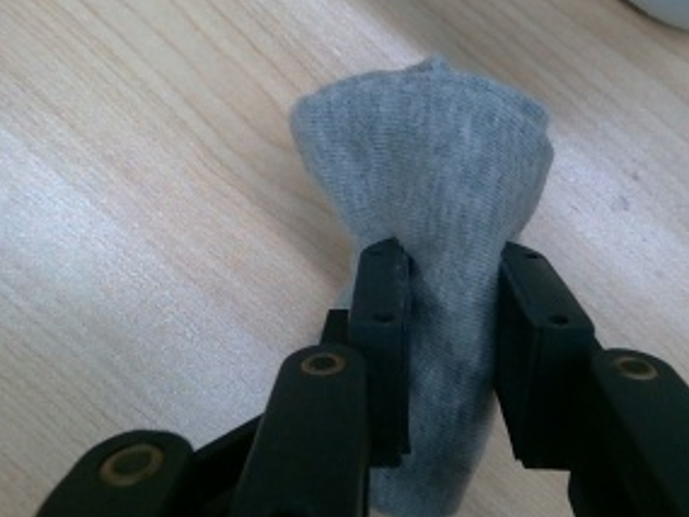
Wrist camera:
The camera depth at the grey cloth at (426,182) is 3.4 inches.
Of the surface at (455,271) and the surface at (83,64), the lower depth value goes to the surface at (455,271).
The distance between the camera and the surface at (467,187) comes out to 3.3 inches.
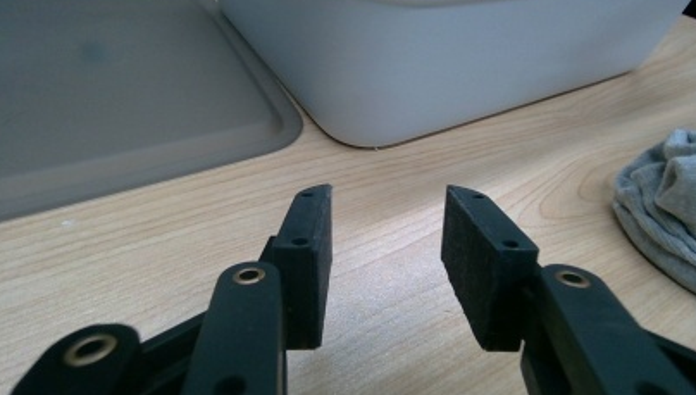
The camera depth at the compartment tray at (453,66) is 6.9 inches.
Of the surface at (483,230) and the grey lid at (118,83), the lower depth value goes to the surface at (483,230).
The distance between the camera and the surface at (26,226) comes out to 5.6 inches.
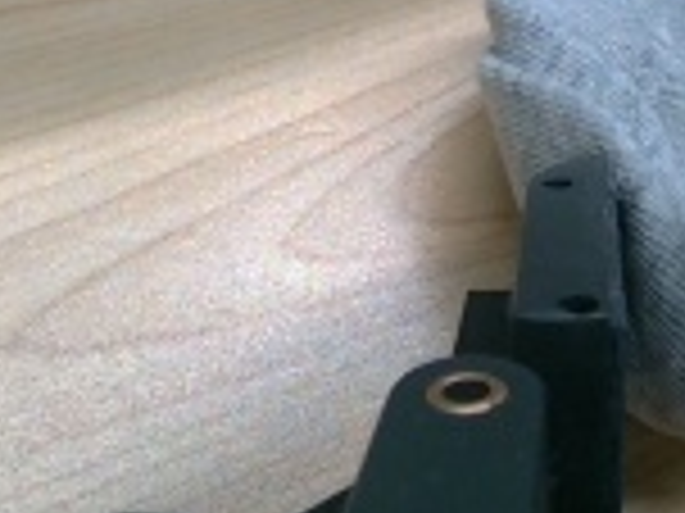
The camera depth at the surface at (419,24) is 5.8 inches.
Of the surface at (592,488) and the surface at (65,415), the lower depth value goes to the surface at (592,488).
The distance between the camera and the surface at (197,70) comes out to 5.4 inches.
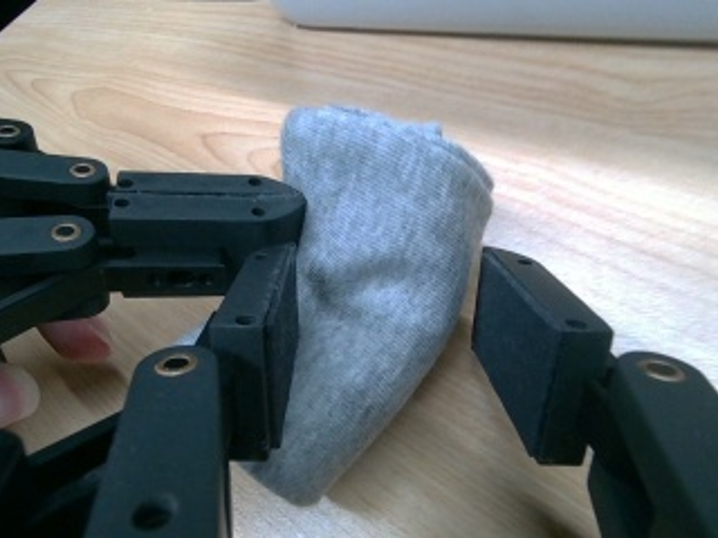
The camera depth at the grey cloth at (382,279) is 3.5 inches.
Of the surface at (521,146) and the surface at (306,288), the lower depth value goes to the surface at (306,288).
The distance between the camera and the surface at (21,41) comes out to 13.7 inches.
